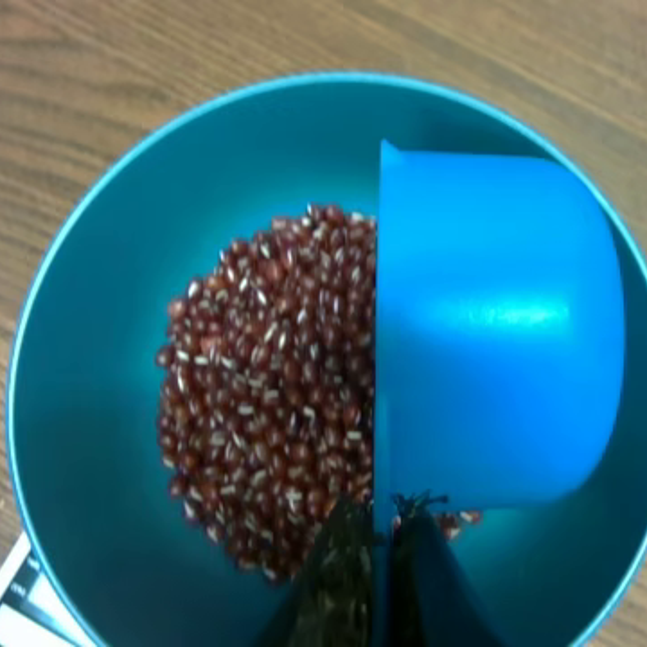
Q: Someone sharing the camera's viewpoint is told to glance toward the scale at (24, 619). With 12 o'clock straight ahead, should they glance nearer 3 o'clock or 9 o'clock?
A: 9 o'clock
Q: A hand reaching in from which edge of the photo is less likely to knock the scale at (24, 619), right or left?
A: right
